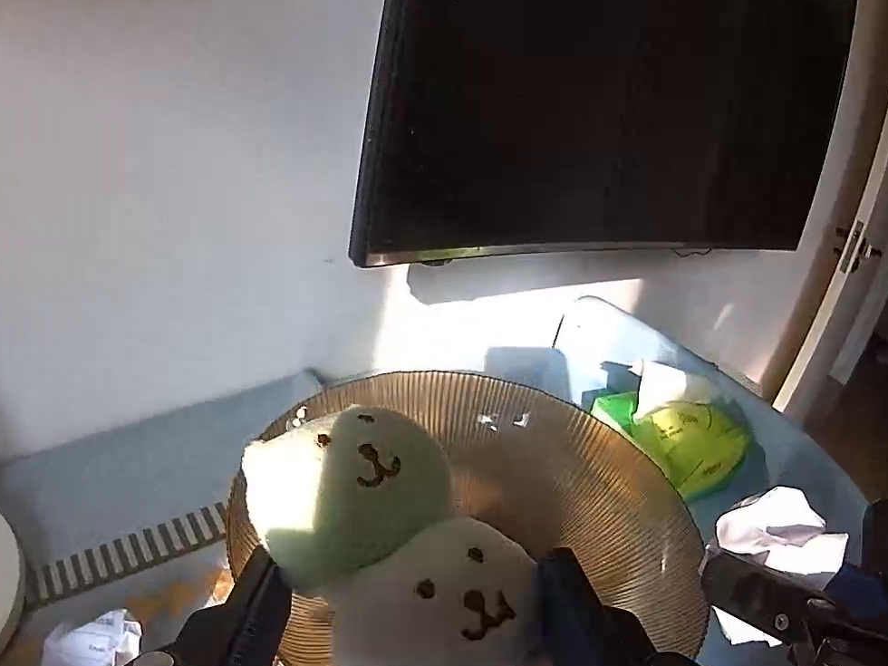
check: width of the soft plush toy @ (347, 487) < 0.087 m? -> Yes.
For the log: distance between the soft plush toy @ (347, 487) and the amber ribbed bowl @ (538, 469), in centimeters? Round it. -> 29 cm.
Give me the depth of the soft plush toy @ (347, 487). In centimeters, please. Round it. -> 11 cm.
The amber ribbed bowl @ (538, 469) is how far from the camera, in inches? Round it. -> 15 in.
